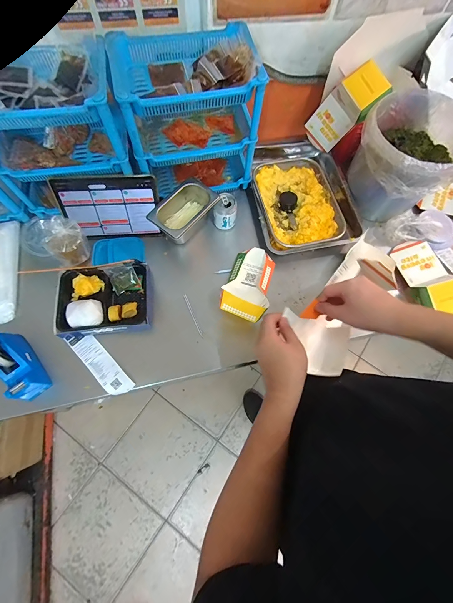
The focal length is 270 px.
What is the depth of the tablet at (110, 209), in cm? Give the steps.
Opposite edges: (58, 204), (159, 201)
True size ≈ 26.6 cm
Size in pixels = √((159 − 58)² + (204 − 201)²) = 101 px
Depth = focal length × true size ÷ size in pixels = 270 × 26.6 ÷ 101 = 71.1 cm
